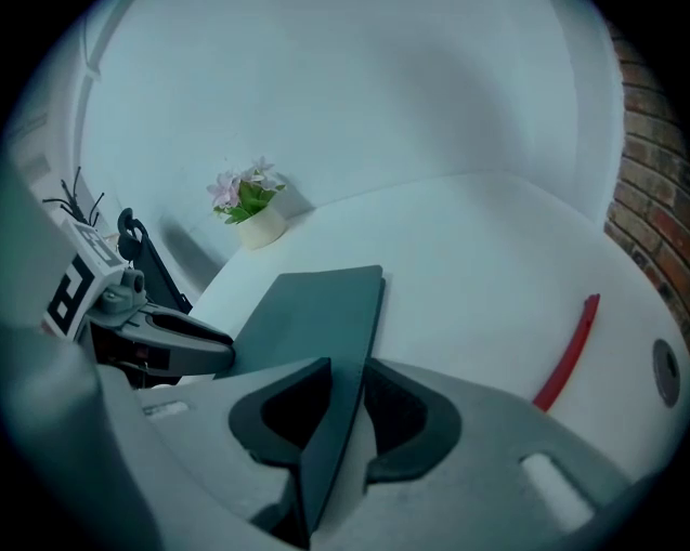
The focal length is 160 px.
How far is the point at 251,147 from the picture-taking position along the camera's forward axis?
0.349m

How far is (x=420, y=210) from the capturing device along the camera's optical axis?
250 mm

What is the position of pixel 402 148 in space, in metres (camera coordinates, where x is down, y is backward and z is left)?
(-0.304, -0.321, -0.137)

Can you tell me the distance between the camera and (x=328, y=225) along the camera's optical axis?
32.7 cm

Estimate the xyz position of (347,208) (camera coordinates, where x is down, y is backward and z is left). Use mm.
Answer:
(-158, -367, -5)

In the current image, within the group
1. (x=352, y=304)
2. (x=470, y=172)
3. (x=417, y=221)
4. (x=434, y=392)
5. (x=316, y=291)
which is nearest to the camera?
(x=434, y=392)

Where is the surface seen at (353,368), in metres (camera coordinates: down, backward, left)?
(0.071, -0.115, -0.007)

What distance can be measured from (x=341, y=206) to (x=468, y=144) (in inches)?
14.16

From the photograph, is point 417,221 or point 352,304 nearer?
point 352,304

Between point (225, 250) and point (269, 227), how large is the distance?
1.440 feet

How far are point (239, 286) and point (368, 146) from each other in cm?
42.1

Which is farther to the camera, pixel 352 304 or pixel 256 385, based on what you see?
pixel 352 304

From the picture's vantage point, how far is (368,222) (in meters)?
0.278

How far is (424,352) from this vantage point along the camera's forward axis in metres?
0.107

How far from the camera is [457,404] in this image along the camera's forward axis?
0.149 feet

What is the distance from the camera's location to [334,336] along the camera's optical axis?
0.435ft

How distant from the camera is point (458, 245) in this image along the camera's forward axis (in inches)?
6.56

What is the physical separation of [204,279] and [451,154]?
1289mm

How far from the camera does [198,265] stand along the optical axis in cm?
74.6

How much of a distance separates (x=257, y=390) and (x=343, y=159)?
1.501ft

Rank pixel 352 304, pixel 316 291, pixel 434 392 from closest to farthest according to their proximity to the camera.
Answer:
pixel 434 392 < pixel 352 304 < pixel 316 291

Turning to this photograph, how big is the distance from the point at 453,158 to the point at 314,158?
1.150 ft
